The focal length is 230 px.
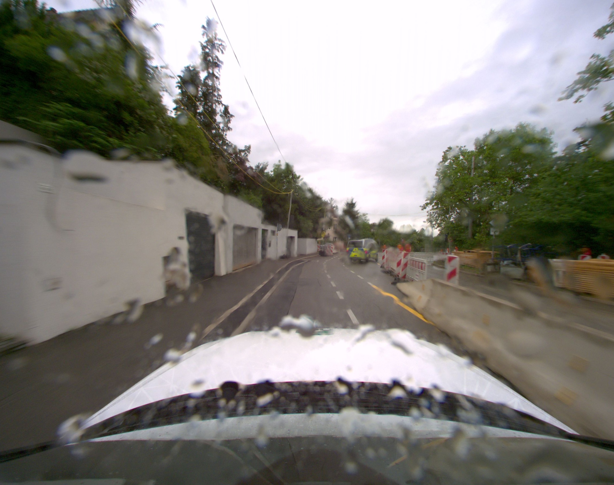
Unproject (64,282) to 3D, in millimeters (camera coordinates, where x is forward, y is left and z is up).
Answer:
(3397, 3656, -604)

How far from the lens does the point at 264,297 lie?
21.2ft

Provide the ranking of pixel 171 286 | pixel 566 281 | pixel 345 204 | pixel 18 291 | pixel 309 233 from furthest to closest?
pixel 345 204 → pixel 309 233 → pixel 566 281 → pixel 171 286 → pixel 18 291

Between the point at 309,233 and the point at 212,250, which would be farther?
the point at 309,233

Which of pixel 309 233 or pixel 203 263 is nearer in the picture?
pixel 203 263

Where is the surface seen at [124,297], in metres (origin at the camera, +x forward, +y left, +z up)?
(4.46, 3.64, -1.08)

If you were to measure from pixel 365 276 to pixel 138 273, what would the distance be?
852cm

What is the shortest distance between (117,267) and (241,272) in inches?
269

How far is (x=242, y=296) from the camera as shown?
625 centimetres

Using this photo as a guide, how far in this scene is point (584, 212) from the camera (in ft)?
28.1

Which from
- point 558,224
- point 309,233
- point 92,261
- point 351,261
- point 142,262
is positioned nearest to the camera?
point 92,261

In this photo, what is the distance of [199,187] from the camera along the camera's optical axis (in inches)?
307

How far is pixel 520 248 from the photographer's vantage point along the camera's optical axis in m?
11.6

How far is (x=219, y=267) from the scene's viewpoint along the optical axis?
31.3 ft

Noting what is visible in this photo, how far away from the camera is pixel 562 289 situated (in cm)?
800

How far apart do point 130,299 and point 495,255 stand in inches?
738

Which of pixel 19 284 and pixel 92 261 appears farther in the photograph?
pixel 92 261

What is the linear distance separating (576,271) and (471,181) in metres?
13.8

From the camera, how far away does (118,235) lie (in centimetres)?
446

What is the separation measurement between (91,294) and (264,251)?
42.8ft

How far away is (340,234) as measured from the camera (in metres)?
57.1

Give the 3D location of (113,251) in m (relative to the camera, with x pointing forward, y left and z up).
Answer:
(4.31, 3.71, -0.18)

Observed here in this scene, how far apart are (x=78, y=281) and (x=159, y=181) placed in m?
3.23
